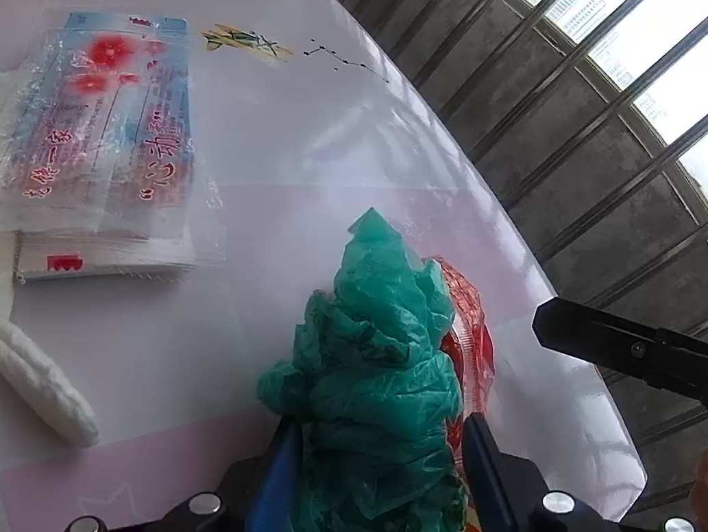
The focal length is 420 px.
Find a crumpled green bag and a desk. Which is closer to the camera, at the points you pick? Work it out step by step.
Crumpled green bag: pixel (377, 434), depth ≈ 10.6 cm
Desk: pixel (315, 146), depth ≈ 22.7 cm
Compare the depths: 10.6 < 22.7
Closer: crumpled green bag
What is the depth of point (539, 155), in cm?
91.4
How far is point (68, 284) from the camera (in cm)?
11.9
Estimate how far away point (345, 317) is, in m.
0.112
